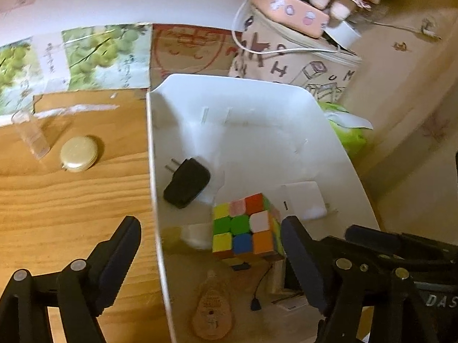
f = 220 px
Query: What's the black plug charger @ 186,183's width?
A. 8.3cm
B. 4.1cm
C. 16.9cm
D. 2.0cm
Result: B
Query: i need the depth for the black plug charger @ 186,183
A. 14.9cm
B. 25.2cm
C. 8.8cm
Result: B
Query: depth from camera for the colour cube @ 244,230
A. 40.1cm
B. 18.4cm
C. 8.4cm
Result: B
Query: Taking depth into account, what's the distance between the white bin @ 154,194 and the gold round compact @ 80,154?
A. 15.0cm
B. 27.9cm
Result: A
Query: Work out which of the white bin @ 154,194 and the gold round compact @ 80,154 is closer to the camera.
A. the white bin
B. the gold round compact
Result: A
